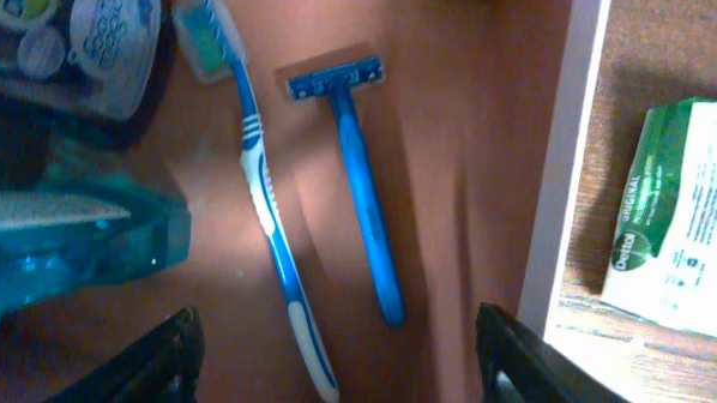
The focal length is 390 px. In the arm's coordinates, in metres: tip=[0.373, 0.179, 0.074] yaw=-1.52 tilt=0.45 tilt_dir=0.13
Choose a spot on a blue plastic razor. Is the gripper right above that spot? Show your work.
Blue plastic razor: at (360, 206)
Where the gripper would land: (337, 265)
Gap right in the image ≈ 0.009 m
Gap up in the image ≈ 0.028 m
Image right, in the arm's axes = (cos(yaw), sin(yaw)) = (cos(-1.52), sin(-1.52)) = (0.051, -0.999)
Image up, in the arm's axes = (-sin(yaw), cos(yaw)) = (0.999, 0.051)
Move = gap right × image right + gap up × image up = 0.009 × (0.051, -0.999) + 0.028 × (0.999, 0.051) = (0.028, -0.008) m
New position = tip + move = (0.373, 0.179) + (0.028, -0.008) = (0.401, 0.171) m
Distance to move = √(0.028² + (-0.008)²) = 0.029 m
Lined up (within 0.02 m)? 0.029 ≥ 0.02, so no
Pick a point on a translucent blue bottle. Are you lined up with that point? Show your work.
Translucent blue bottle: at (59, 254)
Where the gripper would land: (337, 265)
Gap right in the image ≈ -0.072 m
Gap up in the image ≈ 0.017 m
Image right, in the arm's axes = (cos(yaw), sin(yaw)) = (cos(-1.52), sin(-1.52)) = (0.051, -0.999)
Image up, in the arm's axes = (-sin(yaw), cos(yaw)) = (0.999, 0.051)
Move = gap right × image right + gap up × image up = -0.072 × (0.051, -0.999) + 0.017 × (0.999, 0.051) = (0.013, 0.073) m
New position = tip + move = (0.373, 0.179) + (0.013, 0.073) = (0.386, 0.252) m
Distance to move = √(0.013² + 0.073²) = 0.074 m
Lined up (within 0.02 m)? 0.074 ≥ 0.02, so no
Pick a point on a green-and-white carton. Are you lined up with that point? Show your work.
Green-and-white carton: at (669, 229)
Where the gripper would land: (337, 265)
Gap right in the image ≈ 0.128 m
Gap up in the image ≈ 0.021 m
Image right, in the arm's axes = (cos(yaw), sin(yaw)) = (cos(-1.52), sin(-1.52)) = (0.051, -0.999)
Image up, in the arm's axes = (-sin(yaw), cos(yaw)) = (0.999, 0.051)
Move = gap right × image right + gap up × image up = 0.128 × (0.051, -0.999) + 0.021 × (0.999, 0.051) = (0.028, -0.127) m
New position = tip + move = (0.373, 0.179) + (0.028, -0.127) = (0.401, 0.052) m
Distance to move = √(0.028² + (-0.127)²) = 0.130 m
Lined up (within 0.02 m)? 0.130 ≥ 0.02, so no
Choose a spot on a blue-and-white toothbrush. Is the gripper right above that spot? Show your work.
Blue-and-white toothbrush: at (264, 206)
Where the gripper would land: (337, 265)
Gap right in the image ≈ -0.033 m
Gap up in the image ≈ 0.028 m
Image right, in the arm's axes = (cos(yaw), sin(yaw)) = (cos(-1.52), sin(-1.52)) = (0.051, -0.999)
Image up, in the arm's axes = (-sin(yaw), cos(yaw)) = (0.999, 0.051)
Move = gap right × image right + gap up × image up = -0.033 × (0.051, -0.999) + 0.028 × (0.999, 0.051) = (0.026, 0.034) m
New position = tip + move = (0.373, 0.179) + (0.026, 0.034) = (0.399, 0.213) m
Distance to move = √(0.026² + 0.034²) = 0.043 m
Lined up (within 0.02 m)? 0.043 ≥ 0.02, so no
